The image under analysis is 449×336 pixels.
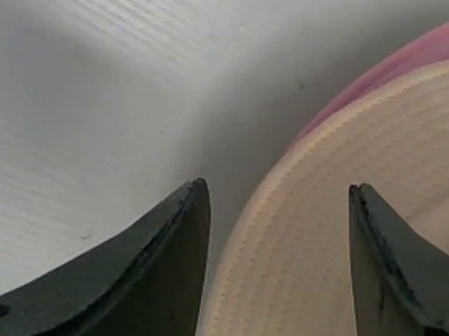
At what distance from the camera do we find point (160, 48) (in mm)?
291

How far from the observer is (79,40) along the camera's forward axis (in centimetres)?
28.0

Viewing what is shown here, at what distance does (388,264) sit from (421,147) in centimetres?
14.6

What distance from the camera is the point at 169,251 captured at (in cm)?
10.7

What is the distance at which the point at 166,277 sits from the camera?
0.105m

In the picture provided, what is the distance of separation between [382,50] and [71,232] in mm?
180

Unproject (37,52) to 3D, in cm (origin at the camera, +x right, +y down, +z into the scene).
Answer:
(-7.8, -4.9, 27.6)

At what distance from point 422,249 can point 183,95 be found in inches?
8.45

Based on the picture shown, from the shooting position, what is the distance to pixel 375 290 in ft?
0.323

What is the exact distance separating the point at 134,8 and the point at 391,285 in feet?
0.735

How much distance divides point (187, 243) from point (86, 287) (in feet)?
0.119

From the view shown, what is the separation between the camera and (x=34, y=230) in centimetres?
29.9

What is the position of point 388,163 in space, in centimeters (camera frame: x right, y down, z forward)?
(6.2, -0.2, 23.3)

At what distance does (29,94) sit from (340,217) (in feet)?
0.467

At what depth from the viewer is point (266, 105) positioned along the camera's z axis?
316 mm

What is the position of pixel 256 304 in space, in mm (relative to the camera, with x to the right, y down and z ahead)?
(13, 53, 252)

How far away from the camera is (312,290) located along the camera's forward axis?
0.250 metres

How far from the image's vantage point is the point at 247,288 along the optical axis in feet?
0.822
